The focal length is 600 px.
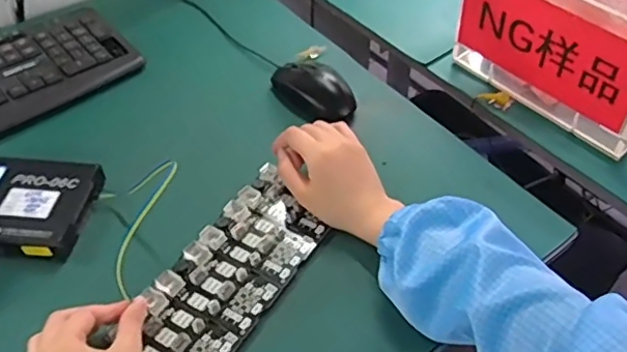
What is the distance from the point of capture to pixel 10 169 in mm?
605

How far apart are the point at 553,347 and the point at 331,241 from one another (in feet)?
0.756

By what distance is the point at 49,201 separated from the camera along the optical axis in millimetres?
577

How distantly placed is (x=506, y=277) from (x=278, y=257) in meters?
0.208

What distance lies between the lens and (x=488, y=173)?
620mm

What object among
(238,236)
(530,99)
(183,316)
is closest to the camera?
(183,316)

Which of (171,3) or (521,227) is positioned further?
(171,3)

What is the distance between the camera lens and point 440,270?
18.16 inches

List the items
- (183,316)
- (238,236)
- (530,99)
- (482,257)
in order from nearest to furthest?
(482,257)
(183,316)
(238,236)
(530,99)

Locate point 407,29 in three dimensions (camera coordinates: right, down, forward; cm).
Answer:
(14.7, -22.3, 90.2)

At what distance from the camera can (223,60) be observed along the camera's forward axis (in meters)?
0.754

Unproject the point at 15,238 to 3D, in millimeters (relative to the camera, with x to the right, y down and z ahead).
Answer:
(-256, 54, 551)

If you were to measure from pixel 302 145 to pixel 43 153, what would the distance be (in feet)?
0.945

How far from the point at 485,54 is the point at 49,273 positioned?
0.537 metres

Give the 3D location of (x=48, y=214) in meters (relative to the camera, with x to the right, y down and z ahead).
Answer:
(-0.236, 0.035, 0.567)

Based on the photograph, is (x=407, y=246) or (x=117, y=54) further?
(x=117, y=54)

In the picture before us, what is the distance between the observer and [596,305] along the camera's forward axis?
39.8 centimetres

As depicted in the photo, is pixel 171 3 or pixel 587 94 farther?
pixel 171 3

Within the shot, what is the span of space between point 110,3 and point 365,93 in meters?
0.375

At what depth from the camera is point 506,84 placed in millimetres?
737

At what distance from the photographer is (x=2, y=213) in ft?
1.861

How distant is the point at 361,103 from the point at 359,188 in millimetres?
199

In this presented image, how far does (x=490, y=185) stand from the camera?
0.616m
